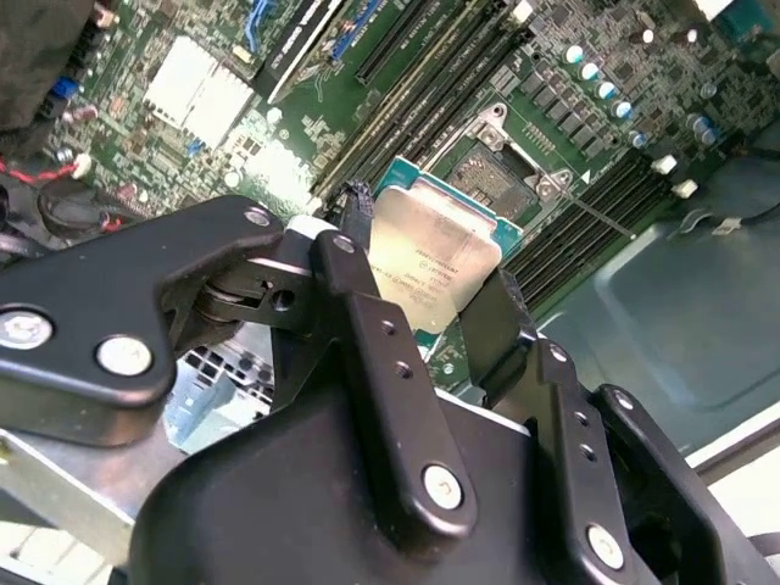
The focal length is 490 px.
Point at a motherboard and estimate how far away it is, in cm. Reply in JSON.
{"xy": [578, 116], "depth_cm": 26.4}
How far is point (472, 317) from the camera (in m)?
0.156
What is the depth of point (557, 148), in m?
0.275
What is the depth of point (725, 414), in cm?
18.5
